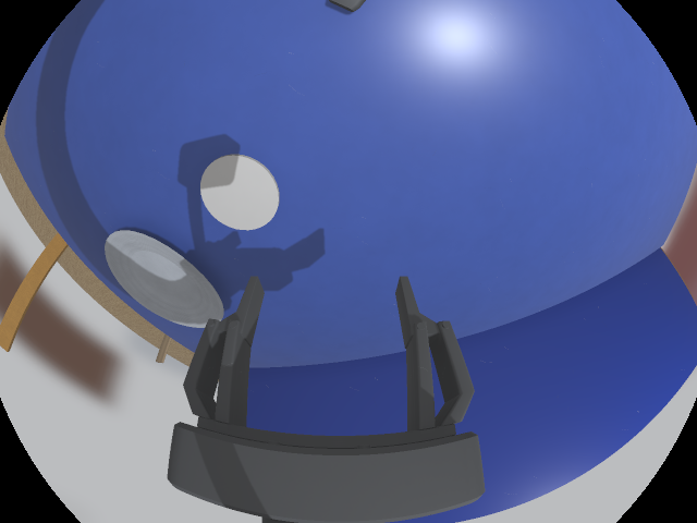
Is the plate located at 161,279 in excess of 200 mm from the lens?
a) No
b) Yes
b) Yes
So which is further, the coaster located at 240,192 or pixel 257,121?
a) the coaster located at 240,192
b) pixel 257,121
a) the coaster located at 240,192
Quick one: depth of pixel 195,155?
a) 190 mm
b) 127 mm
a) 190 mm
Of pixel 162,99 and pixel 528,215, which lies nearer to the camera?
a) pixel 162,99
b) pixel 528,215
a) pixel 162,99
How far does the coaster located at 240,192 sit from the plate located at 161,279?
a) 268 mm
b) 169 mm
a) 268 mm
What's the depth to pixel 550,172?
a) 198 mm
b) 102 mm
a) 198 mm
